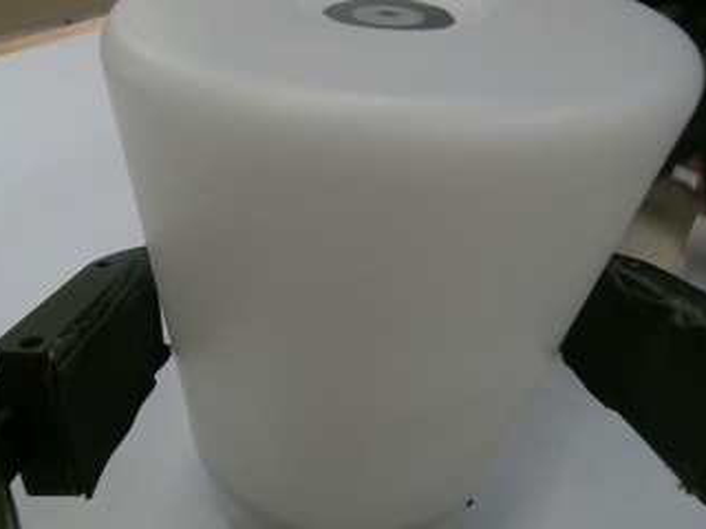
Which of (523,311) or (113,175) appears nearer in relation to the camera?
(523,311)

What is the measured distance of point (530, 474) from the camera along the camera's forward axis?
150 mm

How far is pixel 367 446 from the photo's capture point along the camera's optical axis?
2.98 inches

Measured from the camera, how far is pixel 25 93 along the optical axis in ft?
1.006

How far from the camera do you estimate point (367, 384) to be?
66 mm

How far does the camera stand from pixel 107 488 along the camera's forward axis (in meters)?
0.132

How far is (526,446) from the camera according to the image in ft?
0.515

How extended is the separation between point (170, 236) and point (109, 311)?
23 mm

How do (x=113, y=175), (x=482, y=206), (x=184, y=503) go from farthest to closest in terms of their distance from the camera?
1. (x=113, y=175)
2. (x=184, y=503)
3. (x=482, y=206)

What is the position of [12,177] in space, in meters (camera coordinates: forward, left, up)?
(0.236, 0.179, 0.046)

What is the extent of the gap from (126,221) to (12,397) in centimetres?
17.2

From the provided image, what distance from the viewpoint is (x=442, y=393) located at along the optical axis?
0.227ft

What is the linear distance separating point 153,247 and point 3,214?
20.1 cm

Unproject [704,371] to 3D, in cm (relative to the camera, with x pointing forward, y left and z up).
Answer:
(7.5, -5.2, -1.6)

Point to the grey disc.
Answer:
(384, 14)

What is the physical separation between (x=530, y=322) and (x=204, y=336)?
0.151 feet

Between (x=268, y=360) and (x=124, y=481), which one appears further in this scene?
(x=124, y=481)

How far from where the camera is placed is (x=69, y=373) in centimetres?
6.5
